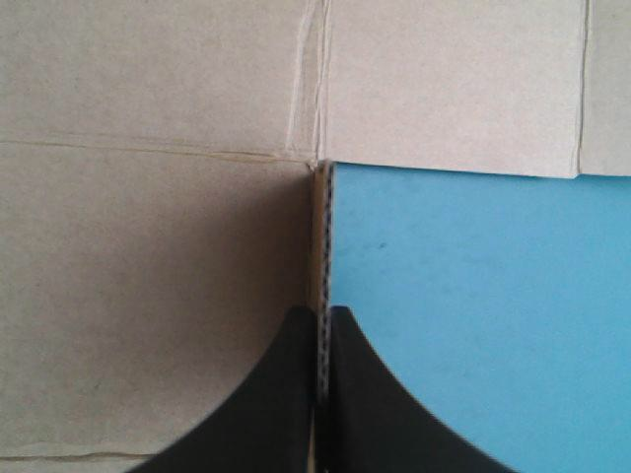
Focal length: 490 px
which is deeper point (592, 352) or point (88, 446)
Point (592, 352).
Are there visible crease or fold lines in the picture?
Yes, several crease lines can be seen.
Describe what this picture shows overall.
It is a close-up of brown cardboard panels with creases and edges, next to a plain blue area on the right. A thin cardboard edge runs down the middle, and dark gripper parts meet it at the bottom.
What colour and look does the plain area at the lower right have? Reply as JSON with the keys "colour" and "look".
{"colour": "blue", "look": "flat and plain"}
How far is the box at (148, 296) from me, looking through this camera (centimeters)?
16.8 cm.
